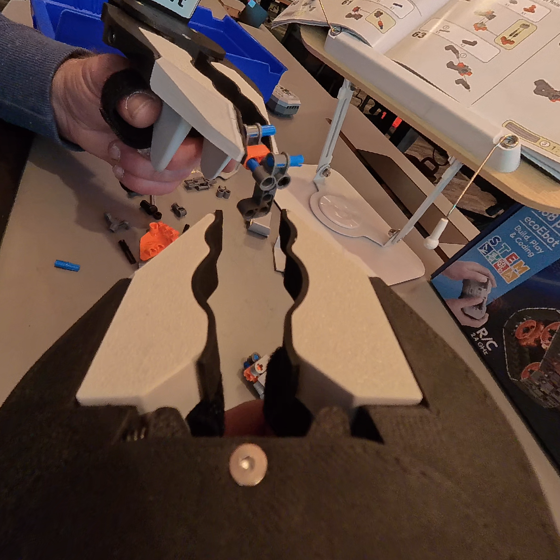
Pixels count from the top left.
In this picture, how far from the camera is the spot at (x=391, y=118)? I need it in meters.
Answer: 2.531 m.
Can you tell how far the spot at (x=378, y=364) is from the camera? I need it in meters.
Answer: 0.074 m.
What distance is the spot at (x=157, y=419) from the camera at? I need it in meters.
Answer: 0.060 m.
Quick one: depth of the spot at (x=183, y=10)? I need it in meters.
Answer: 0.200 m.
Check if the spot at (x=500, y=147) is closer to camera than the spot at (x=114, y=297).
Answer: No.
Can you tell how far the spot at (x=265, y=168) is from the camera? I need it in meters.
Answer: 0.129 m.
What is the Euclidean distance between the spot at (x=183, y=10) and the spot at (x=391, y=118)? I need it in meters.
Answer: 2.761 m.
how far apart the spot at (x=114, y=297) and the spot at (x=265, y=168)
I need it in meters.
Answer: 0.079 m.
